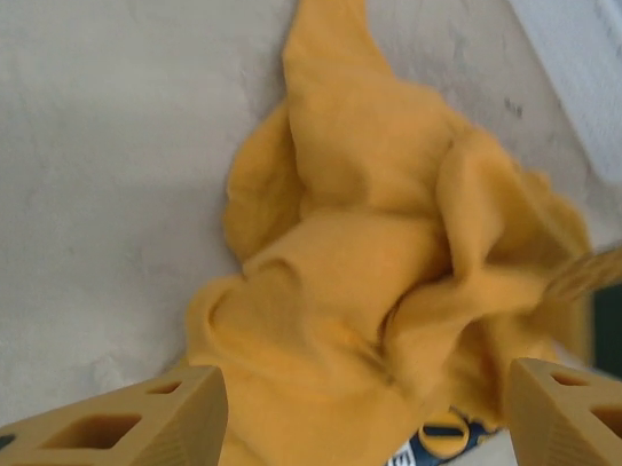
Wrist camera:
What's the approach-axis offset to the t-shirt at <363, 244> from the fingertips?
About 4.1 in

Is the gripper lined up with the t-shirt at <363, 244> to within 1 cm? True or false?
False

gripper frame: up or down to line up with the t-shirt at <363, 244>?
Down

